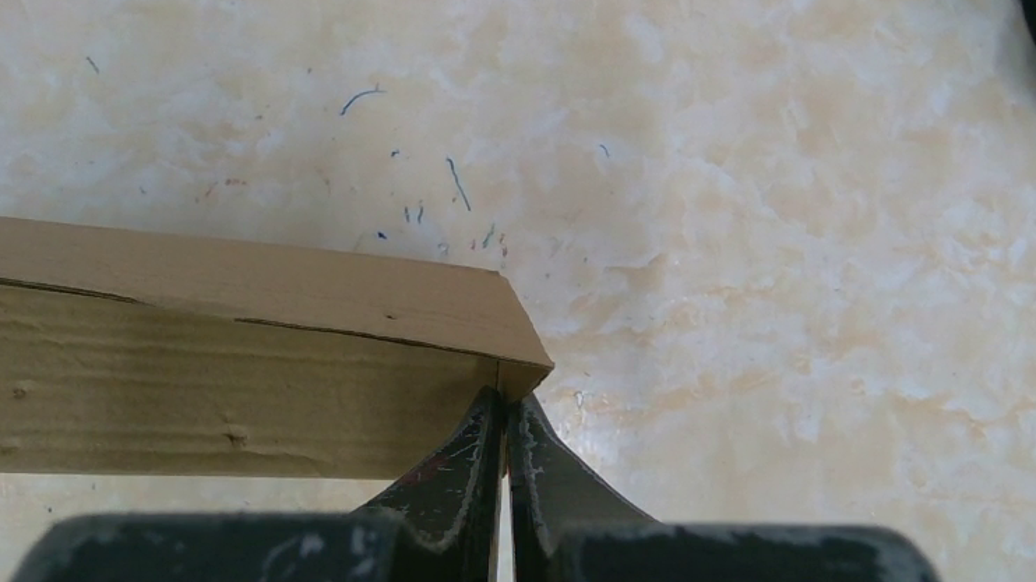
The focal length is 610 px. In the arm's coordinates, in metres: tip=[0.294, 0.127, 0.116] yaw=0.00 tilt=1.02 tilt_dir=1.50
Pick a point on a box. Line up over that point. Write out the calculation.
Box: pixel (145, 353)
Spot straight below the gripper: (481, 401)
Gap right in the picture ≈ -0.080 m
Gap up in the picture ≈ 0.009 m
Picture right, in the arm's axes = (cos(yaw), sin(yaw)) = (cos(0.00), sin(0.00)) = (1.000, 0.000)
Picture up, in the arm's axes = (-sin(yaw), cos(yaw)) = (0.000, 1.000)
Move = gap right × picture right + gap up × picture up = -0.080 × (1.000, 0.000) + 0.009 × (0.000, 1.000) = (-0.080, 0.009) m
Goal = tip + move = (0.294, 0.127) + (-0.080, 0.009) = (0.214, 0.136) m
Length of the move = √((-0.080)² + 0.009²) = 0.081 m
Lined up already (within 0.02 m)? 0.081 ≥ 0.02, so no
